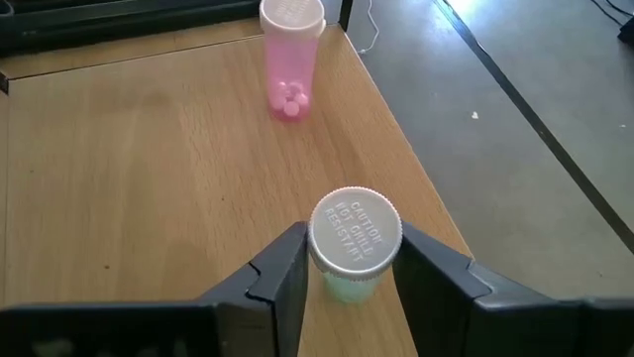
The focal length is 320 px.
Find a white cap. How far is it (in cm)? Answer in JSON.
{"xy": [355, 228], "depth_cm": 9.0}
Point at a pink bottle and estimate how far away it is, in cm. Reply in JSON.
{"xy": [291, 18], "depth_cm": 12.6}
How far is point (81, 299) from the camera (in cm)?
13.0
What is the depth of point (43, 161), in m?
0.15
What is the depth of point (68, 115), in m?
0.17
